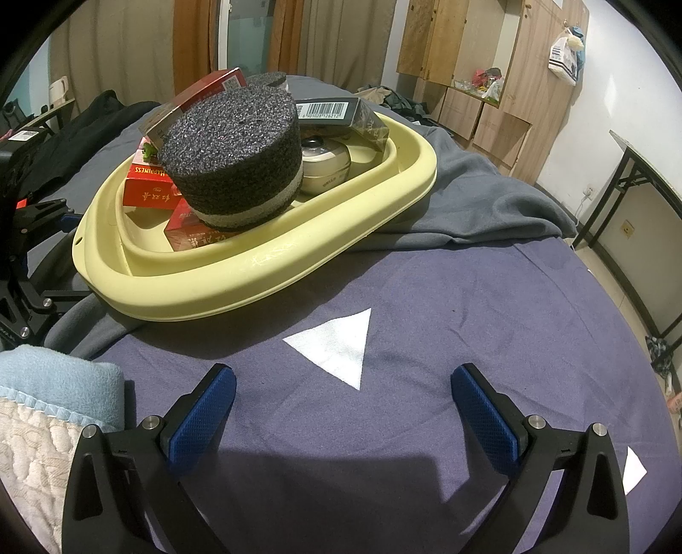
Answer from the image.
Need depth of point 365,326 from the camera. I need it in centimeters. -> 11.3 centimeters
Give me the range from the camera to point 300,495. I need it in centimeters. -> 6.7 centimeters
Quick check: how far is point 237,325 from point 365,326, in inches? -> 2.2 inches
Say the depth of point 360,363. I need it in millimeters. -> 102 millimeters
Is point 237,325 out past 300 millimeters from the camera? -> no
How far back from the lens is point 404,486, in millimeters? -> 70 millimeters
